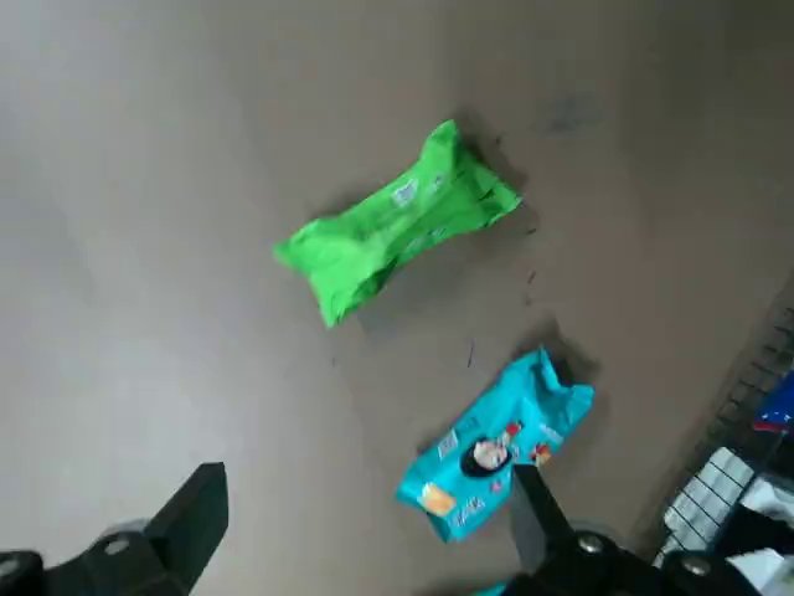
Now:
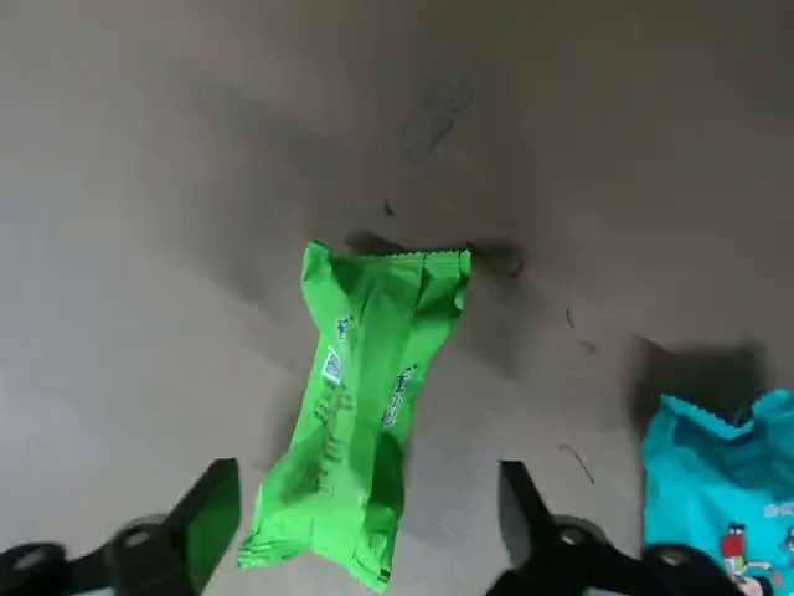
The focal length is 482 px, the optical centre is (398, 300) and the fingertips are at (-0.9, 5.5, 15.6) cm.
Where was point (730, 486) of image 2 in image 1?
[534, 405]
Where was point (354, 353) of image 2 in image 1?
[434, 197]
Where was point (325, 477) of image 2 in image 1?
[368, 240]
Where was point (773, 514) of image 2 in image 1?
[540, 430]
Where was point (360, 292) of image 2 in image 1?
[457, 170]
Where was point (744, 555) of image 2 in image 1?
[512, 437]
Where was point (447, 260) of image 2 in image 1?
[506, 194]
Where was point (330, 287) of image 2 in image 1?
[445, 153]
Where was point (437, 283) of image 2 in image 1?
[492, 201]
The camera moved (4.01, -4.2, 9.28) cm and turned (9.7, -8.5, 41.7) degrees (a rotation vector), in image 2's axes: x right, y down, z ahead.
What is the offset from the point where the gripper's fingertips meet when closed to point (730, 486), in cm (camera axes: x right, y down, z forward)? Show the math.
Same point in image 1: (534, 405)
Lens distortion: small
With the camera's turn undone = (534, 405) rotated by (-9.7, 8.5, -41.7) degrees = (685, 338)
Disparity in y = 338 - 486 = -148 px
Pixels from centre = 338 - 300 = 38 px
Depth = (focal length · move down - pixels from centre · move ahead) / disparity = (482 · (-4.2) - 38 · 9.28) / (-148) = (-2024.4 - 352.64) / (-148) = -2377.04 / (-148) = 16.1 cm
Right of the camera = (x - centre x) · depth / focal length = (730 - 398) · 16.1 / 482 = 11.1 cm
Down from the camera = (y - centre y) · depth / focal length = (486 - 300) · 16.1 / 482 = 6.2 cm
Offset = (right, down, depth) - fingertips = (11.1, 6.2, 16.1) - (-0.9, 5.5, 15.6) = (12.0, 0.7, 0.5) cm
Is that point where the fingertips would close? no
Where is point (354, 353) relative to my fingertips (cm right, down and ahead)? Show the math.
Same point in image 1: (434, 197)
Lens distortion: small
With the camera's turn undone = (434, 197) rotated by (-9.7, 8.5, -41.7) degrees = (450, 250)
Disparity in y = 250 - 353 = -103 px
Pixels from centre = 250 - 300 = -50 px
Depth = (focal length · move down - pixels from centre · move ahead) / disparity = (482 · (-4.2) - (-50) · 9.28) / (-103) = (-2024.4 - (-464)) / (-103) = -1560.4 / (-103) = 15.1 cm
Right of the camera = (x - centre x) · depth / focal length = (354 - 398) · 15.1 / 482 = -1.4 cm
Down from the camera = (y - centre y) · depth / focal length = (353 - 300) · 15.1 / 482 = 1.7 cm
Offset = (right, down, depth) - fingertips = (-1.4, 1.7, 15.1) - (-0.9, 5.5, 15.6) = (-0.5, -3.8, -0.5) cm
Is that point where the fingertips would close? no
